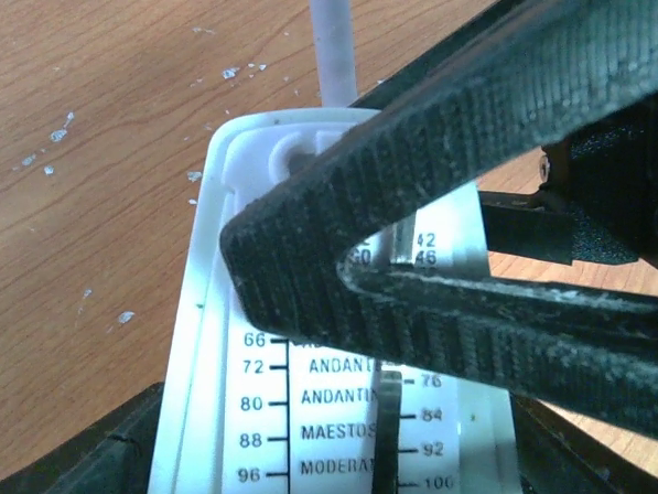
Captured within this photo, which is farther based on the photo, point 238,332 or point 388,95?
point 388,95

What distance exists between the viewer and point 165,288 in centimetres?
18.2

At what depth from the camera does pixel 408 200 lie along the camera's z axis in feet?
0.141

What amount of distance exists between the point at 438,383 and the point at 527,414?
0.020m

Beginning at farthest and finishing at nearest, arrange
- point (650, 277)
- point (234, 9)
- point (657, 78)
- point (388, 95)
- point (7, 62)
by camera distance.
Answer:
point (650, 277) > point (234, 9) > point (7, 62) > point (388, 95) > point (657, 78)

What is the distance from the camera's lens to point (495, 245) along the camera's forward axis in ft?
0.339

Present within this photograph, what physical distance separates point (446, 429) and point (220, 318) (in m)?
0.038

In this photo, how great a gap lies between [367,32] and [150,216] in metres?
0.150

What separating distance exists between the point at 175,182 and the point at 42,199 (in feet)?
0.178

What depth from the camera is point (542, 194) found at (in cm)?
10.5

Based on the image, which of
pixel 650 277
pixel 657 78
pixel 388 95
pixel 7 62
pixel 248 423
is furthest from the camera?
pixel 650 277

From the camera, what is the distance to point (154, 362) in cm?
17.5

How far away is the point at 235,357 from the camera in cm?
6.3

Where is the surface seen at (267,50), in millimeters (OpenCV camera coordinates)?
(-31, -99, 218)

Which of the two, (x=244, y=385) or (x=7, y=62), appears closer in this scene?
(x=244, y=385)

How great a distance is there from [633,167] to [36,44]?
0.233m

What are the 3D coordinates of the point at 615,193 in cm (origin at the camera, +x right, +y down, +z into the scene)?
(6.3, -1.2, 9.5)

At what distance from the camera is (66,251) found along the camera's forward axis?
177mm

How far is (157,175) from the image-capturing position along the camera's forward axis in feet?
0.629

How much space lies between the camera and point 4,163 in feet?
0.587

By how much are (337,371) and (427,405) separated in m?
0.015

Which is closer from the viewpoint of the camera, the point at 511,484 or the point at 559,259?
the point at 511,484

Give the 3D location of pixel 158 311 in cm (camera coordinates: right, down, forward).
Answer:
(-7.2, 2.7, 18.0)
